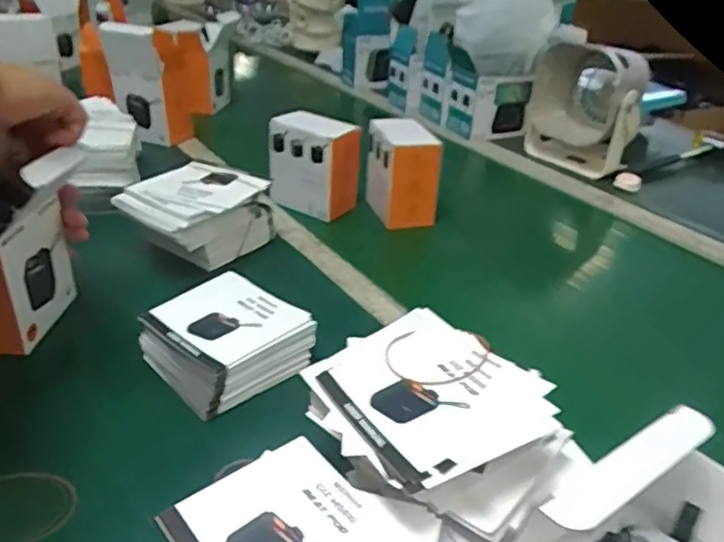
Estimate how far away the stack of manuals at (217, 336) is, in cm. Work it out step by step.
Edges: (167, 384), (307, 311)
Actual span ≈ 13.5 cm
Apparent span = √((307 − 167)² + (384 − 311)²) = 158 px
Focal length ≈ 620 px
Depth = focal length × actual span ÷ apparent span = 620 × 13.5 ÷ 158 = 53.0 cm
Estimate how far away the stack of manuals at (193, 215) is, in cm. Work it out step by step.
Edges: (112, 204), (269, 205)
Actual span ≈ 17.2 cm
Apparent span = √((269 − 112)² + (205 − 204)²) = 157 px
Depth = focal length × actual span ÷ apparent span = 620 × 17.2 ÷ 157 = 67.9 cm
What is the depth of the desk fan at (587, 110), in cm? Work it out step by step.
Edges: (605, 45), (572, 172)
Actual span ≈ 20.4 cm
Apparent span = √((605 − 572)² + (172 − 45)²) = 131 px
Depth = focal length × actual span ÷ apparent span = 620 × 20.4 ÷ 131 = 96.5 cm
